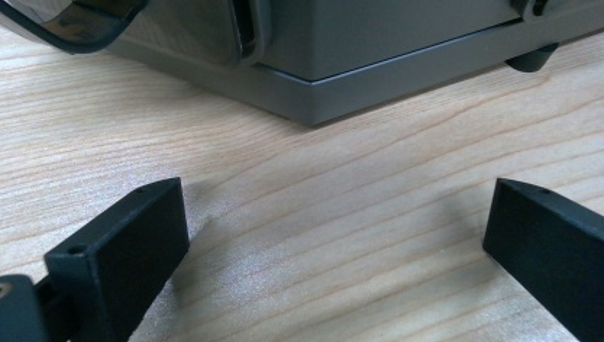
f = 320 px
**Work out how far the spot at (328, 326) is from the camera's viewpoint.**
It's 0.101 m away.

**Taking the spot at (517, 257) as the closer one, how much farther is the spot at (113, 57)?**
Approximately 0.077 m.

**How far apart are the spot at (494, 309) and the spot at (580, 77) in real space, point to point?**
That's roughly 0.130 m.

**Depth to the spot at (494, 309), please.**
0.104 m from the camera.

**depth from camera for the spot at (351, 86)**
About 0.115 m.

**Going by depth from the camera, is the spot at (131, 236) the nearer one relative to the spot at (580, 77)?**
yes

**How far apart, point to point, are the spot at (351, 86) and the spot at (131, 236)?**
Straight line: 0.085 m.

